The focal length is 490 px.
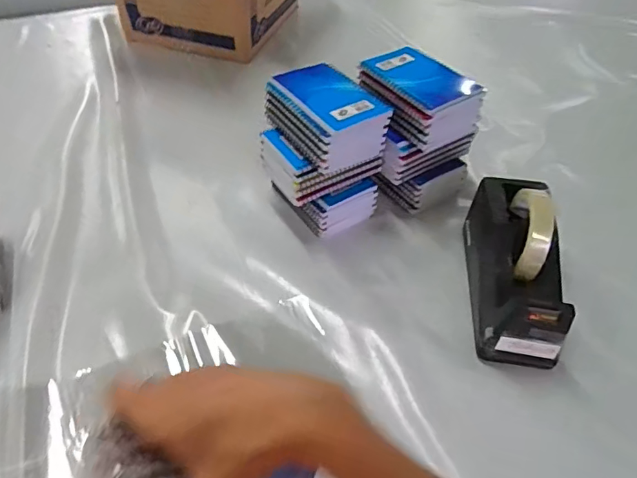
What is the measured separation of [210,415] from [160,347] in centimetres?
30.5

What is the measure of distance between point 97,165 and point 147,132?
0.126 meters

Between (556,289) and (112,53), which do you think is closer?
(556,289)

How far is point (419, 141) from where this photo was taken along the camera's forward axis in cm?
59.0

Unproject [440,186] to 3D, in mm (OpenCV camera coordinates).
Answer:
(163, -71, 668)

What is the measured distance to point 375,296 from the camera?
1.905 feet

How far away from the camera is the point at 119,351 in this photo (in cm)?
50.4

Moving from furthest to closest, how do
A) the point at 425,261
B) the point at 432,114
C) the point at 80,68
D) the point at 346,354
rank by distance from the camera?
the point at 80,68 > the point at 425,261 > the point at 432,114 > the point at 346,354

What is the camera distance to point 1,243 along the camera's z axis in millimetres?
592

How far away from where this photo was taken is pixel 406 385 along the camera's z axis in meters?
0.506

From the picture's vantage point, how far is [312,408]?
0.232m

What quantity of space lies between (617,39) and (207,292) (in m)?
1.426

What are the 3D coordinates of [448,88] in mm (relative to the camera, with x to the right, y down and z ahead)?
(151, -176, 580)

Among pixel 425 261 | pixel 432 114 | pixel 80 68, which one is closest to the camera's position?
pixel 432 114

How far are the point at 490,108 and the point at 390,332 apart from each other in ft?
1.653

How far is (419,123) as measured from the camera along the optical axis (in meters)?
0.575

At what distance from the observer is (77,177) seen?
68.6 centimetres

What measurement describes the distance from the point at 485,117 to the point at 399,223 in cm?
30.8

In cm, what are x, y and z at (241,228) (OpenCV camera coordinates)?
(-10.2, -1.4, 63.4)

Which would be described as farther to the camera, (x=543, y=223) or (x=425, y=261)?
(x=425, y=261)

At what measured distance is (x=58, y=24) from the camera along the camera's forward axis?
3.453 feet

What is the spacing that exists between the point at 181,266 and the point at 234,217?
106 mm

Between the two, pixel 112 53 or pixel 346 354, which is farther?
pixel 112 53
